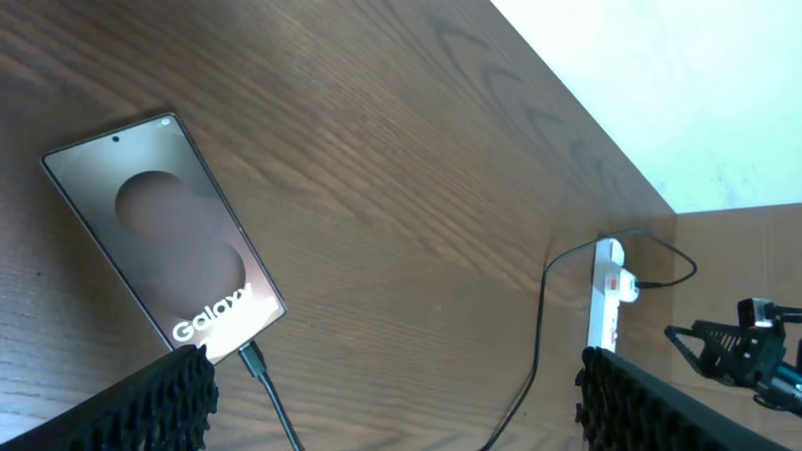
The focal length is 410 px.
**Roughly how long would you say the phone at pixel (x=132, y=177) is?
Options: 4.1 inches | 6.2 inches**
6.2 inches

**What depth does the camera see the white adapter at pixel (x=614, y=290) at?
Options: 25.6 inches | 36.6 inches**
25.6 inches

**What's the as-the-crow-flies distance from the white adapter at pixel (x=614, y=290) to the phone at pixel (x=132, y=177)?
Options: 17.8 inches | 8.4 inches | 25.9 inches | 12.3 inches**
25.9 inches

